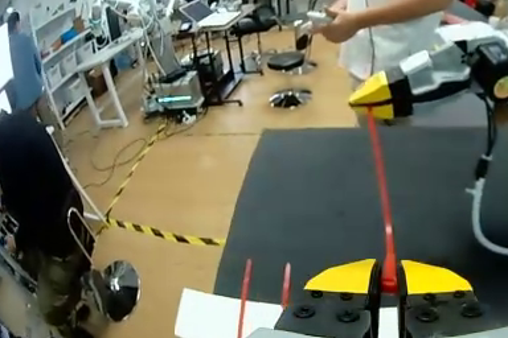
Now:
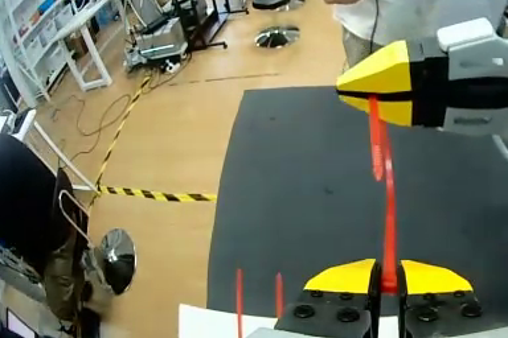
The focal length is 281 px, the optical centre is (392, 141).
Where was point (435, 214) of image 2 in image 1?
[440, 233]
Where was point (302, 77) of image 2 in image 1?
hidden
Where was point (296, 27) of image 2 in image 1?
[309, 90]
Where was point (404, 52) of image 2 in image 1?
moved
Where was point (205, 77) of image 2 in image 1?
[220, 131]
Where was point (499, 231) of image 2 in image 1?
[503, 247]
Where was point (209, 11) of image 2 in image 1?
[225, 70]
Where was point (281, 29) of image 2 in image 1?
[294, 91]
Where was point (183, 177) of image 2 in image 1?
[194, 221]
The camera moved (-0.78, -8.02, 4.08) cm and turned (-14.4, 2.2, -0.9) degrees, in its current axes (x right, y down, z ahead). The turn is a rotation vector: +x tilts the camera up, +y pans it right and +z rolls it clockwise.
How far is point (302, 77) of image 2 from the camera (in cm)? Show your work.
Same point in image 1: hidden, so can't triangulate
Estimated depth ≈ 177.6 cm
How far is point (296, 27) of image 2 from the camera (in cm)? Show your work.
Same point in image 1: (309, 90)
Lens distortion: too large to triangulate
Estimated depth ≈ 217.8 cm
